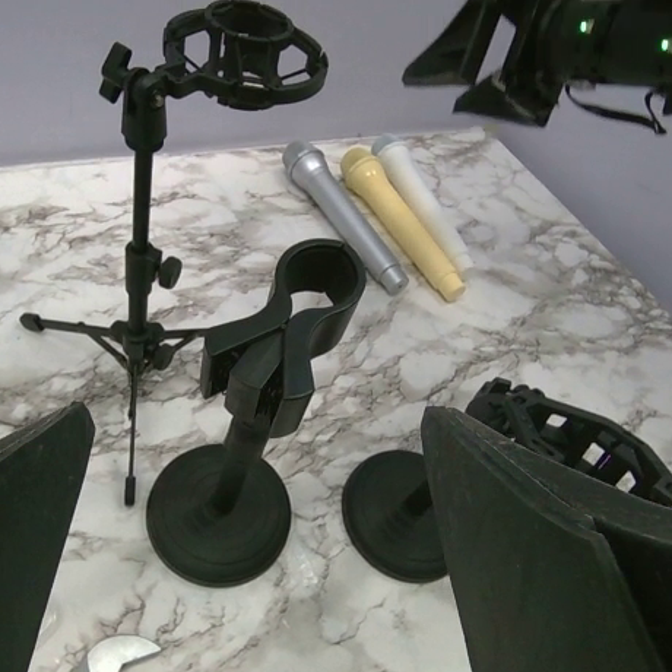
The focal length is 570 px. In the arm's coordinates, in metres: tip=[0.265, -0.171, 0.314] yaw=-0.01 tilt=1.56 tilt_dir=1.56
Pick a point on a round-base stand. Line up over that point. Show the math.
Round-base stand: pixel (389, 514)
Going straight down, the gripper lands at: (174, 660)
Error right in the picture ≈ 0.156 m
Error up in the picture ≈ 0.108 m
Picture right, in the arm's axes = (cos(yaw), sin(yaw)) = (cos(-0.01), sin(-0.01)) = (1.000, -0.010)
Picture up, in the arm's axes = (-sin(yaw), cos(yaw)) = (0.010, 1.000)
Move = error right * picture right + error up * picture up = 0.156 * (1.000, -0.010) + 0.108 * (0.010, 1.000) = (0.157, 0.106) m
Target = tip + move = (0.265, -0.171) + (0.157, 0.106) = (0.422, -0.065) m
Distance to move = sqrt(0.157^2 + 0.106^2) = 0.189 m
Lined up already (within 0.02 m)? 0.189 >= 0.02, so no
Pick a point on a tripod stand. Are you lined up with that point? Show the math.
Tripod stand: pixel (249, 35)
Going straight down, the gripper lands at: (174, 660)
Error right in the picture ≈ -0.012 m, after correcting for the viewing angle (in raw pixels, the point is right of the landing spot)
Error up in the picture ≈ 0.257 m
Picture right, in the arm's axes = (cos(yaw), sin(yaw)) = (cos(-0.01), sin(-0.01)) = (1.000, -0.010)
Picture up, in the arm's axes = (-sin(yaw), cos(yaw)) = (0.010, 1.000)
Move = error right * picture right + error up * picture up = -0.012 * (1.000, -0.010) + 0.257 * (0.010, 1.000) = (-0.009, 0.257) m
Target = tip + move = (0.265, -0.171) + (-0.009, 0.257) = (0.256, 0.086) m
Distance to move = sqrt((-0.009)^2 + 0.257^2) = 0.257 m
Lined up (within 0.02 m)? 0.257 >= 0.02, so no
